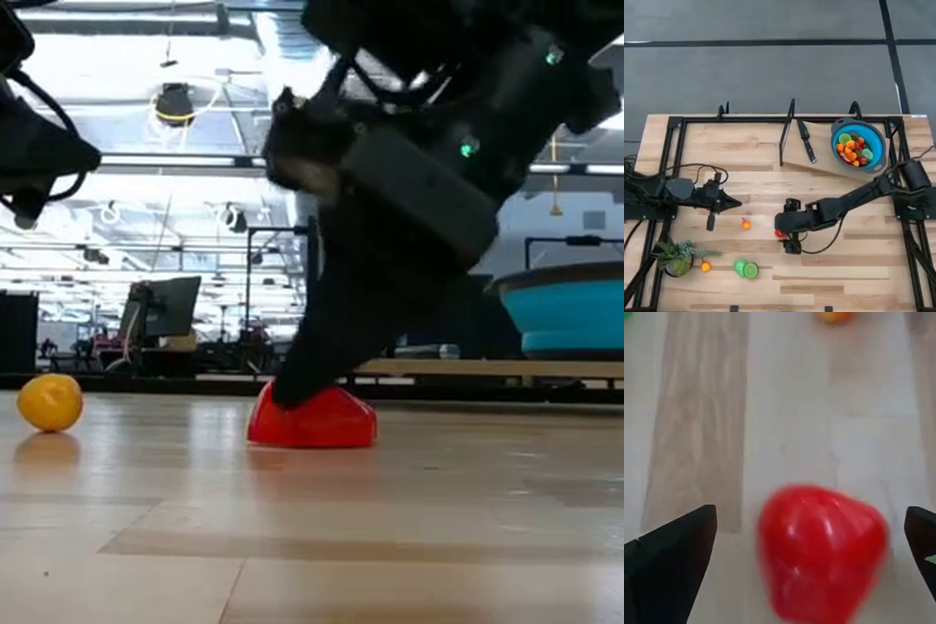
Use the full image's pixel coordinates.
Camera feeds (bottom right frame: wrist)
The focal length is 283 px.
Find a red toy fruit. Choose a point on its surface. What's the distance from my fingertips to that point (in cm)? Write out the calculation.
Where the fingertips would meet: pixel (812, 517), depth ≈ 10.9 cm
Red toy fruit: pixel (822, 550), depth ≈ 10.8 cm
Ahead = object depth − fingertip depth = 10.8 − 10.9 = -0.1 cm
Right of the fingertips ≈ 0.3 cm
Down from the fingertips ≈ 1.3 cm
Straight-line distance = √(ahead² + right² + down²) = √((-0.1)² + 0.3² + 1.3²) = 1.3 cm
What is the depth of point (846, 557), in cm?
10.8
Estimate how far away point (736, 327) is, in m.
0.16
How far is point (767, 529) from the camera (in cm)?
11.9
